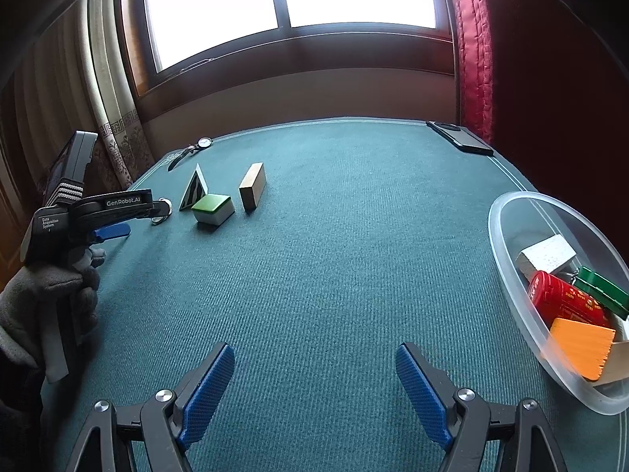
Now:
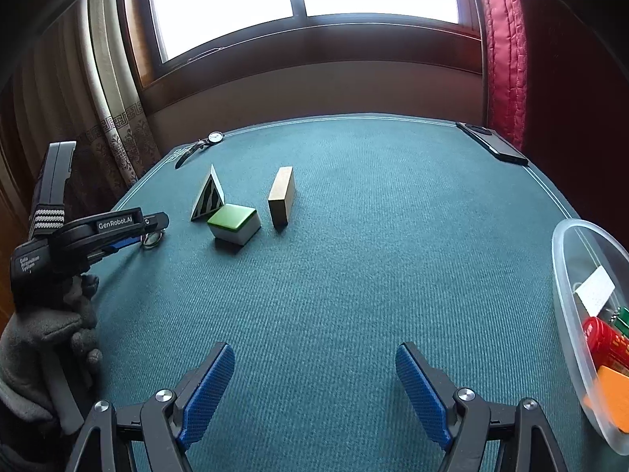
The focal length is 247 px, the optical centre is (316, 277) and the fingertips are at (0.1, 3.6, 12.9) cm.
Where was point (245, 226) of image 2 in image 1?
[220, 209]
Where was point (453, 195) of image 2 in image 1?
[404, 181]
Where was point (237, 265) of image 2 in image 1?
[213, 241]
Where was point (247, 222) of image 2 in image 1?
[222, 206]
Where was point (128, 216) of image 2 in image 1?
[136, 197]
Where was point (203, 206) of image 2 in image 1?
[189, 198]
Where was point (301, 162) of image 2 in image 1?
[273, 160]
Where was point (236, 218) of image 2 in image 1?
[214, 203]
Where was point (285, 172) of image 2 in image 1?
[255, 167]
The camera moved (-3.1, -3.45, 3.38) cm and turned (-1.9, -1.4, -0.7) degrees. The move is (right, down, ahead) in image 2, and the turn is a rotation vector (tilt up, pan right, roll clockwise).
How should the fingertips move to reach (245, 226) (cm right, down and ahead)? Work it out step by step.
In image 1: (220, 209)
Lens distortion: too large to triangulate
Depth by eye ≈ 19.3 cm
Right of the camera ≈ -5.8 cm
Down from the camera ≈ -4.2 cm
Offset = (right, down, depth) - fingertips = (-5.8, -4.2, 19.3) - (0.1, 3.6, 12.9) = (-5.9, -7.8, 6.4) cm
If I closed now, would that point be between the fingertips? no
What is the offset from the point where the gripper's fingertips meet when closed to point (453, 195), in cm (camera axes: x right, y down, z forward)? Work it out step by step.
In image 1: (404, 181)
Lens distortion: too large to triangulate
Depth by eye ≈ 21.4 cm
Right of the camera ≈ 14.0 cm
Down from the camera ≈ -8.4 cm
Offset = (right, down, depth) - fingertips = (14.0, -8.4, 21.4) - (0.1, 3.6, 12.9) = (13.9, -12.0, 8.5) cm
If I closed now, would that point be between the fingertips? no
